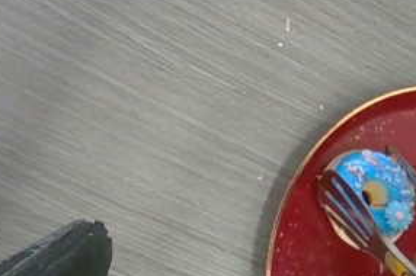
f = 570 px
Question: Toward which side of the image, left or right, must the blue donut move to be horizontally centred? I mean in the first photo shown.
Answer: left

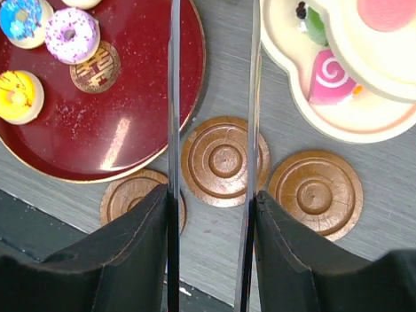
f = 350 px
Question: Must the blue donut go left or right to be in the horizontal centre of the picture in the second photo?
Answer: right

